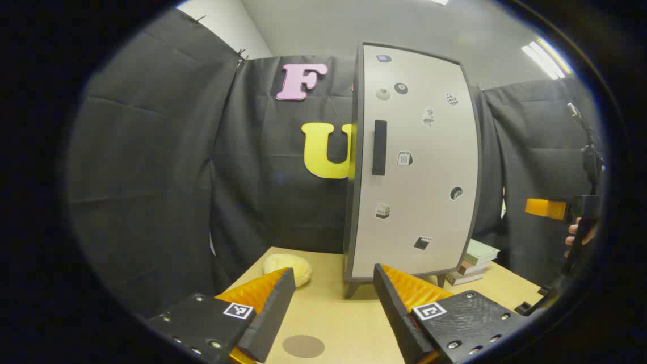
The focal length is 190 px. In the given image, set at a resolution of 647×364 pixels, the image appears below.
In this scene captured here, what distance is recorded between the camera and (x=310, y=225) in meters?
0.85

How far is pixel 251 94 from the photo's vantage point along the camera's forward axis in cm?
86.7

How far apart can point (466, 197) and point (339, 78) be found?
0.92 m

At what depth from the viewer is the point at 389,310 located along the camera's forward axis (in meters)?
0.08

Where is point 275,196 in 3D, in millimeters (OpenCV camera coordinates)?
(-229, 80, 840)

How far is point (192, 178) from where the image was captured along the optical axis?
685 millimetres

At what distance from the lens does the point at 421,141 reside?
0.40m

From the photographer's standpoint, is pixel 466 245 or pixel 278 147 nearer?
pixel 466 245

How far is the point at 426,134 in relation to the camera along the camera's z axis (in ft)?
1.30

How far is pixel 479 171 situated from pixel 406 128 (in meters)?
0.27

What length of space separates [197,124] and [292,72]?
0.62 m

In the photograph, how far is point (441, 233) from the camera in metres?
0.40

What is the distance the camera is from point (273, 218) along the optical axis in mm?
851

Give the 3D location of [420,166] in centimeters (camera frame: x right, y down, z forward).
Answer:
(23.8, -4.3, 40.0)

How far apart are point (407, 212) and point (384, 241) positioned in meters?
0.10

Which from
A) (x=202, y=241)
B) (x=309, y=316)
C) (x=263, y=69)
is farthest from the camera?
(x=263, y=69)

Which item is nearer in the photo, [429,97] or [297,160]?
[429,97]
